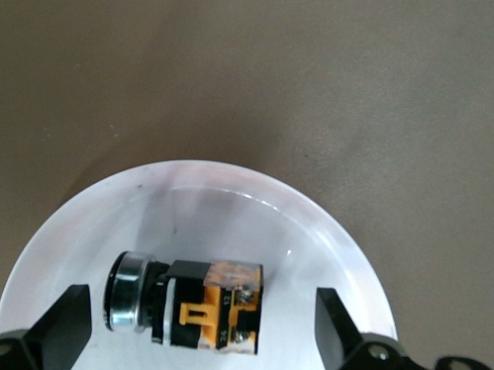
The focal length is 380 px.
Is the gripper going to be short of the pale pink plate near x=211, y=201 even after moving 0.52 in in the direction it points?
Yes.
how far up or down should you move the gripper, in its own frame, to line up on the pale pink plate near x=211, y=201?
1.4 in up.
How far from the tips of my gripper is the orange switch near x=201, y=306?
Roughly 0.4 in.
